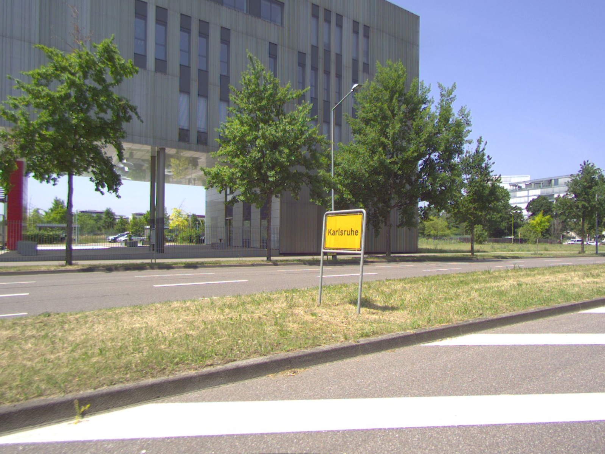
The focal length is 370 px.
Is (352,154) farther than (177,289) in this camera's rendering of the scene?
Yes

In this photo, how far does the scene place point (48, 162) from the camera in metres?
16.9

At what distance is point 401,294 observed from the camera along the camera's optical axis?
7.90m

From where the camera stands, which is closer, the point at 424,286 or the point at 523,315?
the point at 523,315

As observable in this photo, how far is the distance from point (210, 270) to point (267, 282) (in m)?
4.45

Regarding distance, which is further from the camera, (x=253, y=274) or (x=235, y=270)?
(x=235, y=270)

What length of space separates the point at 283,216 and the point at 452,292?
22.1m

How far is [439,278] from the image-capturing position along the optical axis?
10.8 m

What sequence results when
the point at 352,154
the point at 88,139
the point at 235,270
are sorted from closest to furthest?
the point at 235,270
the point at 88,139
the point at 352,154

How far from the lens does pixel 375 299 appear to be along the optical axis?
716 centimetres

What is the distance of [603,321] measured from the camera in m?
6.65

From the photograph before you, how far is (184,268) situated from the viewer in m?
15.6

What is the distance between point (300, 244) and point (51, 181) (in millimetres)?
18575

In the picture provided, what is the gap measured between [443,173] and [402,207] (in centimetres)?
368

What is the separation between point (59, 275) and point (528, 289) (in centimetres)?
1417

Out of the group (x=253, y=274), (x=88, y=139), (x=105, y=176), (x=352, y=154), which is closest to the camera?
(x=253, y=274)

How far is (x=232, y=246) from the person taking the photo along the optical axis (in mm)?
30986

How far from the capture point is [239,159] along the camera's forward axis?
19889 mm

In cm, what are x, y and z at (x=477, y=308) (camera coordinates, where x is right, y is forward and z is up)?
(303, 659, -135)

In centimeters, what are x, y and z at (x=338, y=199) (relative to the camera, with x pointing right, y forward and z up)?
(256, 2662, 187)

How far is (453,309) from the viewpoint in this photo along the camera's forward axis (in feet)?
21.2

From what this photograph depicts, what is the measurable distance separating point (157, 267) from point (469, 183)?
25.9m

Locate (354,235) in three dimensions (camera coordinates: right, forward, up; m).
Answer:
(0.88, 6.36, -0.13)
